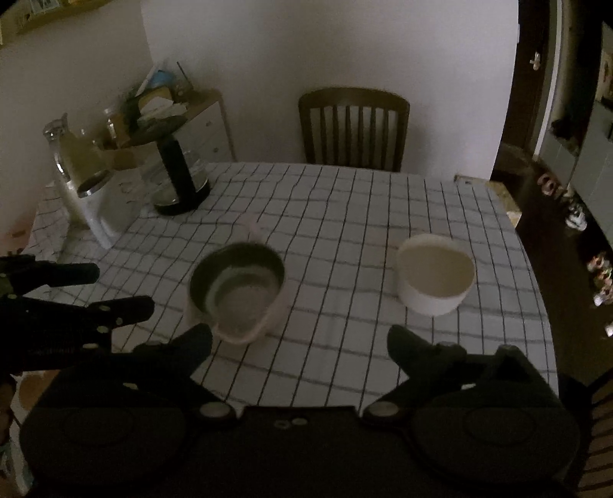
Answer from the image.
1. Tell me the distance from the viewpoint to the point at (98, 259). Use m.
roughly 0.493 m
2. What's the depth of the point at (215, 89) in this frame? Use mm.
roughly 1120 mm
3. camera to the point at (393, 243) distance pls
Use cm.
roughly 44.8 cm
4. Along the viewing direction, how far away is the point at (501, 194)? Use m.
roughly 1.052 m
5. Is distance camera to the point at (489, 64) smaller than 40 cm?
no
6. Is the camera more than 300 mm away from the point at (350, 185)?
yes
